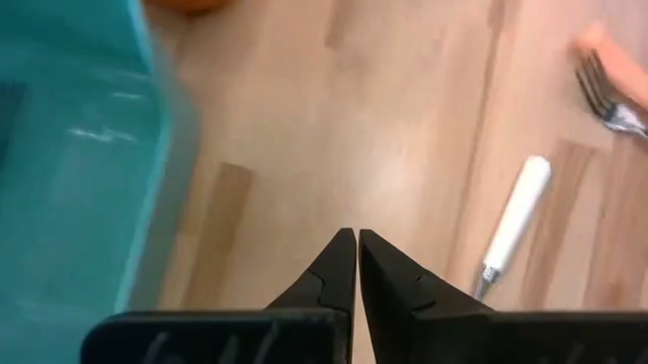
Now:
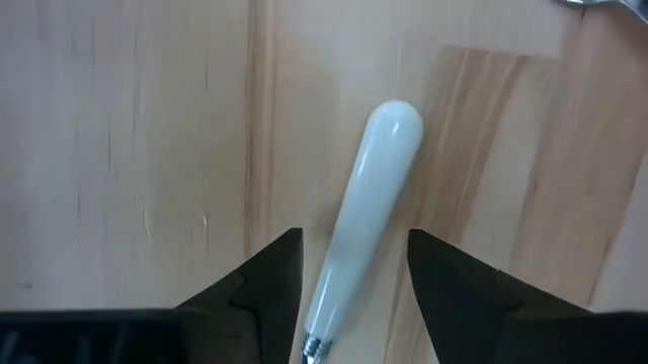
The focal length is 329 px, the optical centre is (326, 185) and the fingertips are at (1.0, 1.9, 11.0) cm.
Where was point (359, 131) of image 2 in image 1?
[520, 167]
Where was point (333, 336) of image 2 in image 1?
[503, 268]
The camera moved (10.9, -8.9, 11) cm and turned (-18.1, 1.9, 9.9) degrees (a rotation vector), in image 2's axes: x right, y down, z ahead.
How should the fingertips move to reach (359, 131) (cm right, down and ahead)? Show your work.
Match in image 1: (520, 167)
Lens distortion: small
Without the rotation = (520, 167) rotated by (18.1, -1.9, -9.9) degrees = (506, 23)
Disparity in x = 506 − 359 = 147 px
Pixels from centre = 506 − 326 = 180 px
Depth = (focal length × move right − pixels from centre × move ahead) / disparity = (329 × 10.9 − 180 × 11) / 147 = (3586.1 − 1980) / 147 = 1606.1 / 147 = 10.9 cm
Right of the camera = (x − centre x) × depth / focal length = (359 − 326) × 10.9 / 329 = 1.1 cm
Down from the camera = (y − centre y) × depth / focal length = (131 − 185) × 10.9 / 329 = -1.8 cm
Offset = (right, down, depth) − fingertips = (1.1, -1.8, 10.9) − (1.0, 1.9, 11.0) = (0.1, -3.7, -0.1) cm
Between the fingers? no
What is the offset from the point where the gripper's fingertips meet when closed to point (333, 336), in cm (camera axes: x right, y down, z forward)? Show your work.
Match in image 1: (503, 268)
Lens distortion: small
Without the rotation = (503, 268) rotated by (18.1, -1.9, -9.9) degrees = (489, 133)
Disparity in y = 133 − 336 = -203 px
Pixels from centre = 133 − 185 = -52 px
Depth = (focal length × move down − pixels from centre × move ahead) / disparity = (329 × (-8.9) − (-52) × 11) / (-203) = (-2928.1 − (-572)) / (-203) = -2356.1 / (-203) = 11.6 cm
Right of the camera = (x − centre x) × depth / focal length = (333 − 326) × 11.6 / 329 = 0.2 cm
Down from the camera = (y − centre y) × depth / focal length = (336 − 185) × 11.6 / 329 = 5.3 cm
Offset = (right, down, depth) − fingertips = (0.2, 5.3, 11.6) − (1.0, 1.9, 11.0) = (-0.8, 3.4, 0.6) cm
Between the fingers? no
